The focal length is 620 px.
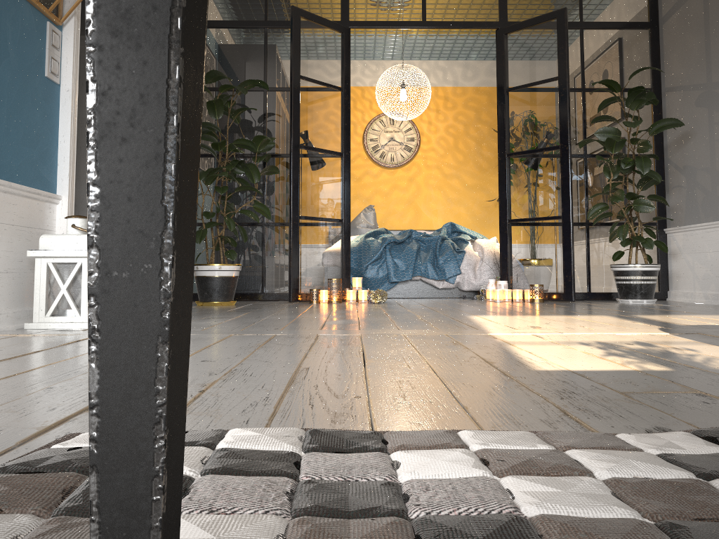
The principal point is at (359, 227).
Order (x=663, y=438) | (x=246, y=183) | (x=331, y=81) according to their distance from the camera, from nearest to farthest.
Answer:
(x=663, y=438) → (x=246, y=183) → (x=331, y=81)

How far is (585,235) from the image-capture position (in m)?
5.21

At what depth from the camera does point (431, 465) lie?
651mm

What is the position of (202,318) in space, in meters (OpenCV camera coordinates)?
(-0.78, 0.46, 3.07)

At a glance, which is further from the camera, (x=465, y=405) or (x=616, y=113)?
(x=616, y=113)

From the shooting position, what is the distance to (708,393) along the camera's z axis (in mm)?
1168

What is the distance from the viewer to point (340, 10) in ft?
17.4

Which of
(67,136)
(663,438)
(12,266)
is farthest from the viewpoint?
(67,136)

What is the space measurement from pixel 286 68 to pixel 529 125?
6.84ft

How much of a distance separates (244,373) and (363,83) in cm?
694

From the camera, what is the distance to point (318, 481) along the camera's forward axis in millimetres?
608

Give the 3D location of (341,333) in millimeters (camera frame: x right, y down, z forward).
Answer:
(-68, 402, 2358)

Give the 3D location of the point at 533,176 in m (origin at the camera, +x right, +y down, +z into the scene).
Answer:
(1.41, -0.41, 5.02)

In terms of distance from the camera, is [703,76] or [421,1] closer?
[703,76]

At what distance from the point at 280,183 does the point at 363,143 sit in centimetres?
291

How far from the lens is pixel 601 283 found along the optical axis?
5.18 m

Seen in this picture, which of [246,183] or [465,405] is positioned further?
[246,183]

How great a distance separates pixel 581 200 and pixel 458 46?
122 inches

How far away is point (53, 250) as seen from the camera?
2.55 meters

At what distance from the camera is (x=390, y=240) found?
18.4 ft

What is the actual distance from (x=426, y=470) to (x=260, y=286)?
15.1ft

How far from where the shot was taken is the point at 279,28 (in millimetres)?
5307

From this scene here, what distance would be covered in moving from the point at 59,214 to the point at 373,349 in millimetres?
1871
